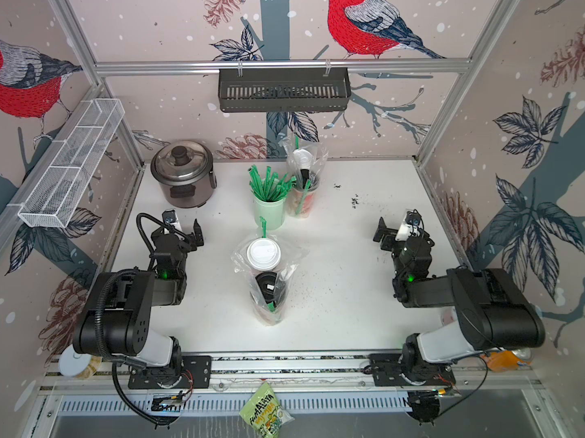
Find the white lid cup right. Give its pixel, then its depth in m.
(304, 157), 0.996 m
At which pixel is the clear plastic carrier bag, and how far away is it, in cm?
(306, 158), 99.2 cm
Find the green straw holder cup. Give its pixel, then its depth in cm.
(273, 212), 96.4 cm
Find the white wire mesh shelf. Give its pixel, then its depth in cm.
(96, 118), 93.1 cm
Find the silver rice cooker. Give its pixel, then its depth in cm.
(185, 174), 93.8 cm
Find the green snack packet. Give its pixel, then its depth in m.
(262, 408), 0.695 m
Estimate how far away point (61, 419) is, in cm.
71.2
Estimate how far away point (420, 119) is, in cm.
113.6
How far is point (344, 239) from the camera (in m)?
1.000
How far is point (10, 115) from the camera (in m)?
0.678
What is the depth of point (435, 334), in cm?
60.6
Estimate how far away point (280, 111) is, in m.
1.117
